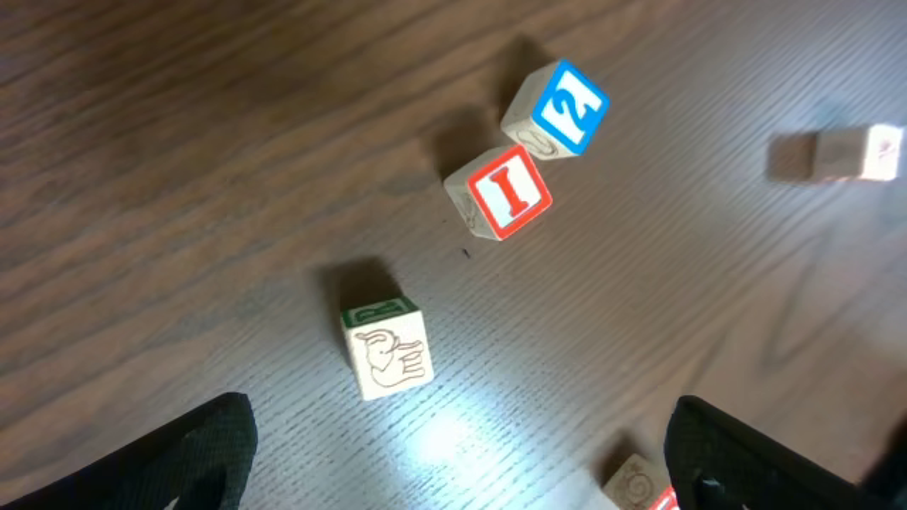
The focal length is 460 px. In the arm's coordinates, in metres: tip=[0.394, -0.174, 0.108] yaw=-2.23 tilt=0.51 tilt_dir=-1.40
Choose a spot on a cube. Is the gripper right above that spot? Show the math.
Cube: pixel (383, 325)
Where the gripper would land: (373, 325)
Offset right in the picture ~ 0.004 m
Offset up in the picture ~ 0.000 m
Picture right, in the arm's axes = (cos(yaw), sin(yaw)) = (cos(-2.23), sin(-2.23)) = (-0.612, -0.790)
Picture up, in the arm's axes = (-sin(yaw), cos(yaw)) = (0.790, -0.612)
Move = offset right * picture right + offset up * picture up = 0.004 * (-0.612, -0.790) + 0.000 * (0.790, -0.612) = (-0.002, -0.003) m
New position = tip + move = (0.394, -0.174) + (-0.002, -0.003) = (0.392, -0.177) m
Length of the move = sqrt((-0.002)**2 + (-0.003)**2) = 0.004 m
Lined up (within 0.02 m)? 0.004 < 0.02, so yes
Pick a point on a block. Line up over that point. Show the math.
Block: pixel (559, 106)
Where the gripper would land: (373, 325)
Offset right in the picture ~ 0.075 m
Offset up in the picture ~ 0.087 m
Picture right, in the arm's axes = (cos(yaw), sin(yaw)) = (cos(-2.23), sin(-2.23)) = (-0.612, -0.790)
Picture up, in the arm's axes = (-sin(yaw), cos(yaw)) = (0.790, -0.612)
Move = offset right * picture right + offset up * picture up = 0.075 * (-0.612, -0.790) + 0.087 * (0.790, -0.612) = (0.023, -0.112) m
New position = tip + move = (0.394, -0.174) + (0.023, -0.112) = (0.417, -0.286) m
Length of the move = sqrt(0.023**2 + (-0.112)**2) = 0.114 m
Already lined up (within 0.02 m)? 0.114 >= 0.02, so no
